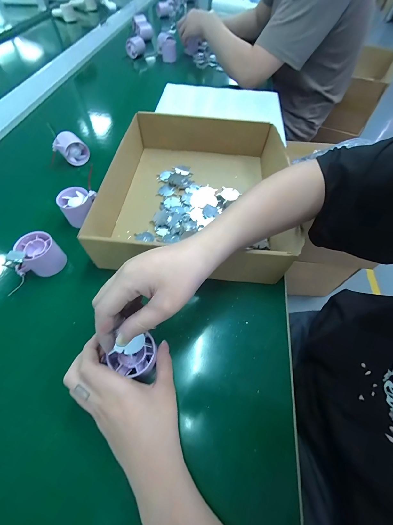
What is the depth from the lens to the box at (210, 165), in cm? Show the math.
Opposite edges: (77, 236), (304, 236)
Actual span across the view ~ 42.2 cm
Span in the image = 304 - 77 = 227 px
Focal length ~ 220 px
Distance from the camera = focal length * actual span / span in the image = 220 * 42.2 / 227 = 40.9 cm
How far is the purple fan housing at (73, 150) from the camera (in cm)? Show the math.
Opposite edges: (56, 136), (88, 161)
Actual span across the view ~ 9.3 cm
Span in the image = sqrt((88 - 56)**2 + (161 - 136)**2) = 41 px
Distance from the camera = focal length * actual span / span in the image = 220 * 9.3 / 41 = 49.9 cm
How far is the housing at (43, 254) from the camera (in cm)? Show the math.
Opposite edges: (12, 250), (62, 250)
Actual span across the view ~ 8.0 cm
Span in the image = 62 - 12 = 50 px
Distance from the camera = focal length * actual span / span in the image = 220 * 8.0 / 50 = 35.2 cm
